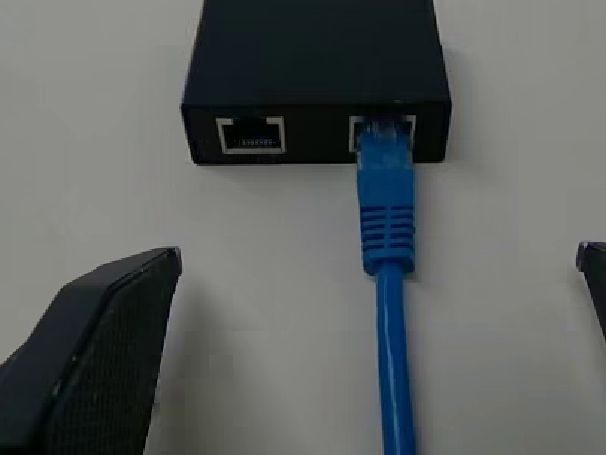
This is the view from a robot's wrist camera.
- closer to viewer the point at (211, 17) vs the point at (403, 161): The point at (403, 161)
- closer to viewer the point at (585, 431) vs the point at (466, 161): The point at (585, 431)
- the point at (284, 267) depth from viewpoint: 0.115m
